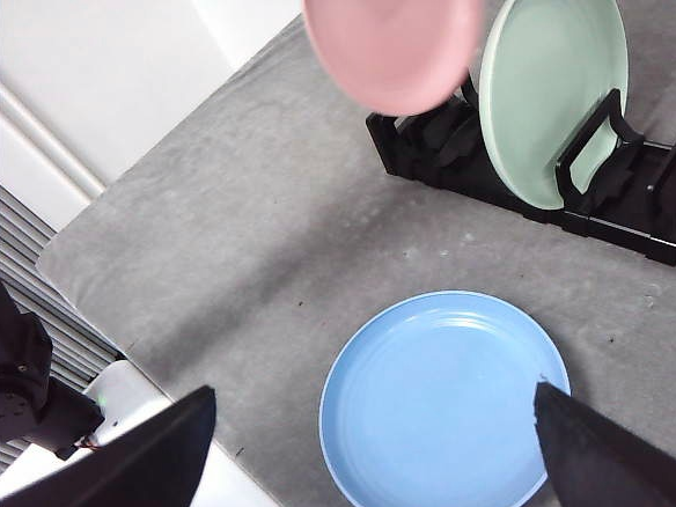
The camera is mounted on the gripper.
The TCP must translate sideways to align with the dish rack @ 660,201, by 23.6 centimetres to the right.
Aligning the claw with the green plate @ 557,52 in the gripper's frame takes 15.8 centimetres to the right and 8.8 centimetres up.
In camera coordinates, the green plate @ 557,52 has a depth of 45.6 centimetres.
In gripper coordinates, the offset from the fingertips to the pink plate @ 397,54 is 1.6 centimetres to the right, 8.5 centimetres up and 31.2 centimetres forward.
